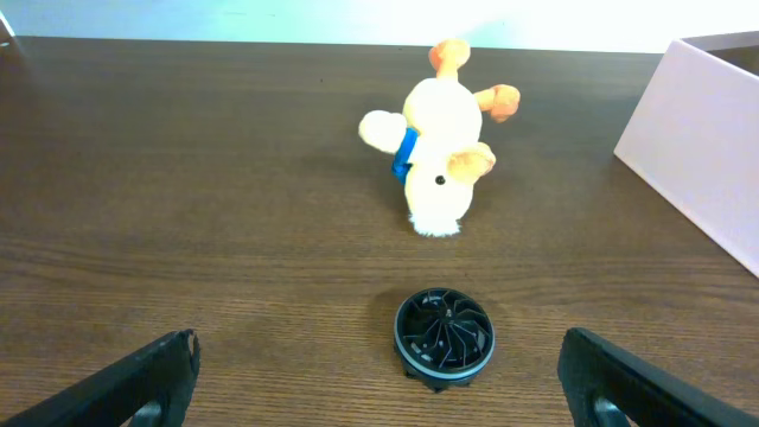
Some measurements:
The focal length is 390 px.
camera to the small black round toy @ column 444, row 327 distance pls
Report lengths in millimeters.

approximately 197 mm

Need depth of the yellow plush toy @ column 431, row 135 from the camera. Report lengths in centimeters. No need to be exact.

approximately 27 cm

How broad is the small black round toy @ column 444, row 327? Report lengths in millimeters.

approximately 50 mm

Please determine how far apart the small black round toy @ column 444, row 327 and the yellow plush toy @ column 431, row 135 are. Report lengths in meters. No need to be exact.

approximately 0.14 m

